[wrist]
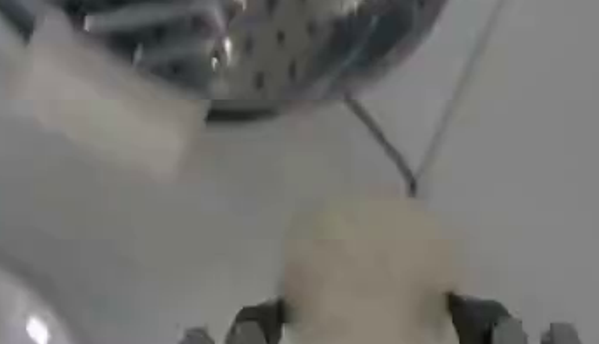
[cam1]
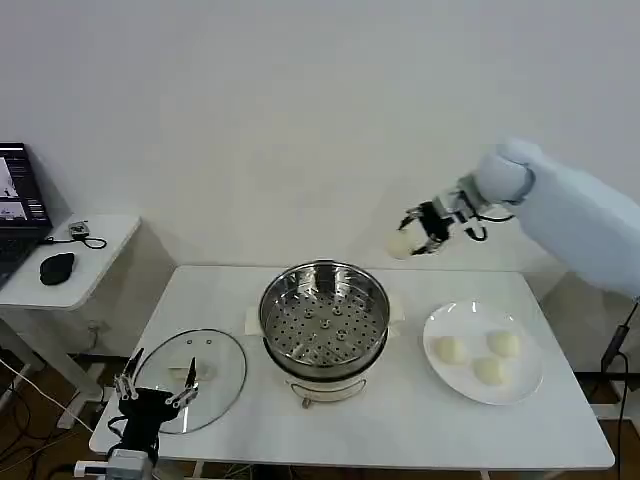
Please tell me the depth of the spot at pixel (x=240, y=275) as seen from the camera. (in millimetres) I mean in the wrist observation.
approx. 521 mm

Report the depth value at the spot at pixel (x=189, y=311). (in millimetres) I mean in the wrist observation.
approx. 499 mm

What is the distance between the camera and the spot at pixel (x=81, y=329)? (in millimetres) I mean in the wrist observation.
approx. 459 mm

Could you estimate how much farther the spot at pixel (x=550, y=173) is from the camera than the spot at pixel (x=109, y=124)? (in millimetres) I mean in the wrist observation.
approx. 392 mm

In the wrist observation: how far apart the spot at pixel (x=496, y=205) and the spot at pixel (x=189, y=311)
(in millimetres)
approx. 350 mm

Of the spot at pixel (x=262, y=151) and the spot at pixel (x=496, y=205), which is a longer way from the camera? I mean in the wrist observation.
the spot at pixel (x=496, y=205)

